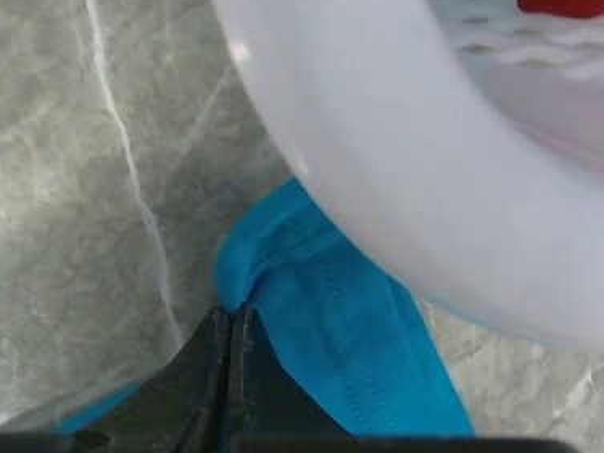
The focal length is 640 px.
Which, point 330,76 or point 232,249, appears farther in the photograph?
point 232,249

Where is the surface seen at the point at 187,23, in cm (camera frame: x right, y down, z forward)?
(-2.5, -4.4, 13.8)

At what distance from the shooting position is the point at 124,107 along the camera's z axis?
5.35 inches

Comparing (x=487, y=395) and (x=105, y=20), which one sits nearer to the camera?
(x=105, y=20)

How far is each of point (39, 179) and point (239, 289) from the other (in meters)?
0.051

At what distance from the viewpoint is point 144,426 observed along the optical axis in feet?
0.256

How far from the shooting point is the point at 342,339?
0.523 ft

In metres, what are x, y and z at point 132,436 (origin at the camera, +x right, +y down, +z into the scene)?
(-0.020, 0.025, 0.074)

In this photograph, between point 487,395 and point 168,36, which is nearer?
point 168,36

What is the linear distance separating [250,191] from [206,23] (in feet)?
0.126

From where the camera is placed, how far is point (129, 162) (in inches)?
5.43

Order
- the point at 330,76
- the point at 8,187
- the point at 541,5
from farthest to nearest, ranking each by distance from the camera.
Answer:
the point at 8,187
the point at 541,5
the point at 330,76

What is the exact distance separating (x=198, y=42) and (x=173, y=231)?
0.139 feet

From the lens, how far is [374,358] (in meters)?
0.163

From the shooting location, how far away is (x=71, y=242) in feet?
0.447

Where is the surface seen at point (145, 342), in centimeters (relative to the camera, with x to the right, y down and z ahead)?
(-3.7, 2.7, 14.6)

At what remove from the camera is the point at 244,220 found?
0.488 ft

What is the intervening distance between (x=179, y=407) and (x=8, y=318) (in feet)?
0.221

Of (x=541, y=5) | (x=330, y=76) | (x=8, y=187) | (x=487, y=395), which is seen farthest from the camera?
(x=487, y=395)

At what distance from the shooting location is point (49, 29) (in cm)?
12.8

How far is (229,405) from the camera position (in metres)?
0.089

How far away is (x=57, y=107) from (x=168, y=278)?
45mm
